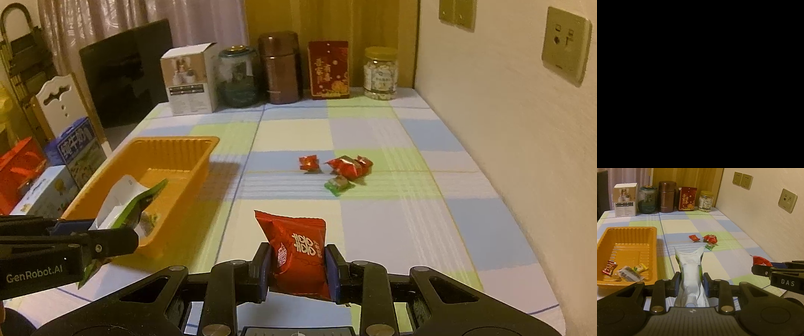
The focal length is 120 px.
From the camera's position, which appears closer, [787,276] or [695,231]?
[787,276]

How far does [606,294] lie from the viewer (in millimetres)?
242

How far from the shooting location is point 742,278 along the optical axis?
40.4 cm

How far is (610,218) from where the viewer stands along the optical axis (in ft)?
1.739

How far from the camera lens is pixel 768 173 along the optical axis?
438mm

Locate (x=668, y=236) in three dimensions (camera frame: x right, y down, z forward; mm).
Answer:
(-141, -66, 514)

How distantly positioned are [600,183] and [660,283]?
3.154ft

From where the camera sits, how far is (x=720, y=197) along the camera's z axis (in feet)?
2.832

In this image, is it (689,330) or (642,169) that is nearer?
(689,330)

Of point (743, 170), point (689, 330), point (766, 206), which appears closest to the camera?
point (689, 330)

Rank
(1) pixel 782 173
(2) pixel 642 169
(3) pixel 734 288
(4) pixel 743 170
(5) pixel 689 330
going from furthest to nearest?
1. (2) pixel 642 169
2. (4) pixel 743 170
3. (1) pixel 782 173
4. (3) pixel 734 288
5. (5) pixel 689 330

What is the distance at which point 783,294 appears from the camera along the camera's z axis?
0.375 m

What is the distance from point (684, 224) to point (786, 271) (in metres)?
0.568

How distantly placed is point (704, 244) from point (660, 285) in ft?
1.428

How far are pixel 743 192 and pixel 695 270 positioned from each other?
680 mm

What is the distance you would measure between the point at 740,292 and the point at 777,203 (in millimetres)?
561

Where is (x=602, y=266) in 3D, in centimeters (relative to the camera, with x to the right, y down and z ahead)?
(-31.2, 5.2, 28.7)

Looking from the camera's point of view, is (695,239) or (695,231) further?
(695,231)

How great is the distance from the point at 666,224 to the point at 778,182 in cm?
61.7

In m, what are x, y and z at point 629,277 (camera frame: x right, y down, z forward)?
(-0.197, 0.074, 0.285)

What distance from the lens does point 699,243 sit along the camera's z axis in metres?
0.517

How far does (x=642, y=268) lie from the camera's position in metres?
0.337

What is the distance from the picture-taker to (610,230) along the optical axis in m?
0.362
